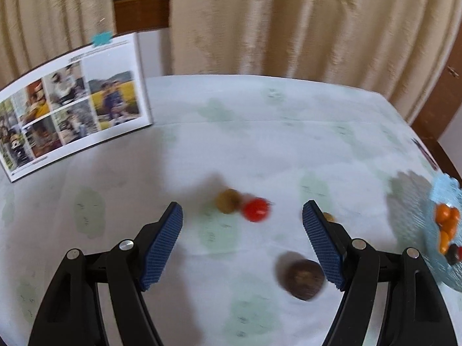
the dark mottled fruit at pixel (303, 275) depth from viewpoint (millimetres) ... 151
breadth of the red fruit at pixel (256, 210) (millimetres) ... 28
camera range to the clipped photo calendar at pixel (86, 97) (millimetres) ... 208
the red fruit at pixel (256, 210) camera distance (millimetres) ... 196
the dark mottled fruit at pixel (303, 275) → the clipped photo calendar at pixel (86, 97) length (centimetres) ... 33
